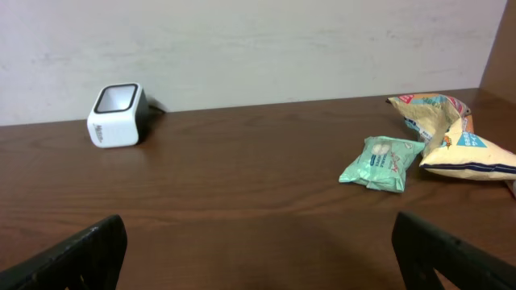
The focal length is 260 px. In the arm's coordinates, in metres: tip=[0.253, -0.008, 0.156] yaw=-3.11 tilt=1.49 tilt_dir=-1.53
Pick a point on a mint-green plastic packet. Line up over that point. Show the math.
Mint-green plastic packet: at (380, 163)
Where the gripper would land: below the picture
Offset right in the picture ≈ 0.156 m
Offset up in the picture ≈ 0.232 m
Picture right, in the arm's axes = (cos(yaw), sin(yaw)) = (cos(-3.11), sin(-3.11)) = (-1.000, -0.032)
Picture up, in the arm's axes = (-sin(yaw), cos(yaw)) = (0.032, -1.000)
Move = offset right × picture right + offset up × picture up = 0.156 × (-1.000, -0.032) + 0.232 × (0.032, -1.000) = (-0.149, -0.237) m
Goal = tip + move = (0.253, -0.008) + (-0.149, -0.237) = (0.104, -0.245) m
Distance to move = √((-0.149)² + (-0.237)²) = 0.280 m
Already lined up (within 0.02 m)? 0.280 ≥ 0.02, so no
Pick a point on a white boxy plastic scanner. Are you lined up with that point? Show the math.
White boxy plastic scanner: at (117, 115)
Where the gripper would land: below the picture
Offset right in the picture ≈ -0.256 m
Offset up in the picture ≈ 0.359 m
Picture right, in the arm's axes = (cos(yaw), sin(yaw)) = (cos(-3.11), sin(-3.11)) = (-1.000, -0.032)
Picture up, in the arm's axes = (-sin(yaw), cos(yaw)) = (0.032, -1.000)
Move = offset right × picture right + offset up × picture up = -0.256 × (-1.000, -0.032) + 0.359 × (0.032, -1.000) = (0.267, -0.351) m
Goal = tip + move = (0.253, -0.008) + (0.267, -0.351) = (0.520, -0.359) m
Distance to move = √(0.267² + (-0.351)²) = 0.441 m
Lined up (within 0.02 m)? 0.441 ≥ 0.02, so no
